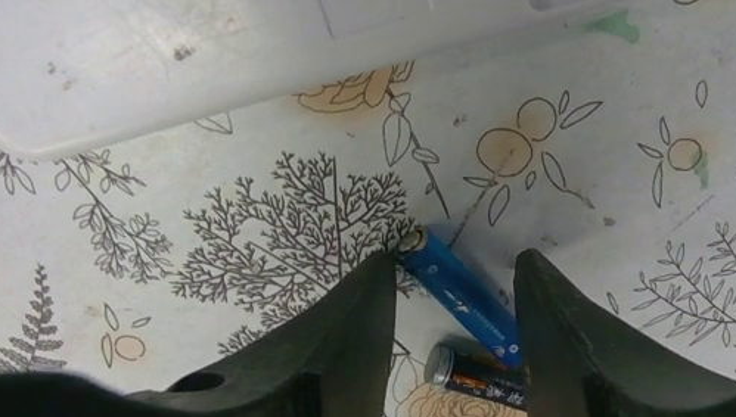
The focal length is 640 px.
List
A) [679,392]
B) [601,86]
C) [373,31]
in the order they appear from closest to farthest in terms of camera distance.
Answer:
[679,392], [373,31], [601,86]

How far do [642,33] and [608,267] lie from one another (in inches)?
2.29

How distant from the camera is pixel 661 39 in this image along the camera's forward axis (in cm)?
12.5

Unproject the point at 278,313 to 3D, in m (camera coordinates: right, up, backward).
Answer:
(-0.021, -0.025, -0.159)

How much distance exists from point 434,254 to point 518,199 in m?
0.023

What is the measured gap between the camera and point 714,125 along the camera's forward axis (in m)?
0.134

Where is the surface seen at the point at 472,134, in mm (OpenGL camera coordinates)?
(23, 16, -136)

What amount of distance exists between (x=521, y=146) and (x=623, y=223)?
3.3 cm

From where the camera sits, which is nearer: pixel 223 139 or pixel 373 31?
pixel 373 31

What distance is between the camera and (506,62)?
129 mm

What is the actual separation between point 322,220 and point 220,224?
0.88 inches

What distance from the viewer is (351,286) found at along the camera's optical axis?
0.118m

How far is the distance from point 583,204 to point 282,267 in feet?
0.235

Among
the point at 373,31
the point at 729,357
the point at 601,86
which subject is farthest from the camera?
the point at 729,357

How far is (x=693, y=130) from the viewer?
135mm

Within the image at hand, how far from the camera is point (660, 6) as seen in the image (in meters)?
0.122

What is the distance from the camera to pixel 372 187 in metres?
0.143

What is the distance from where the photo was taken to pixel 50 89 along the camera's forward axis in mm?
115

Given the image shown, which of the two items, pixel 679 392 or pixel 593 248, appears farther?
pixel 593 248

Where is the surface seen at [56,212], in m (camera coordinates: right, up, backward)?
(-0.066, -0.001, -0.147)

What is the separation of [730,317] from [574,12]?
0.101 metres

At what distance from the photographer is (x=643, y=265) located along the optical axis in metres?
0.152

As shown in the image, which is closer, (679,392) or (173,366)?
(679,392)
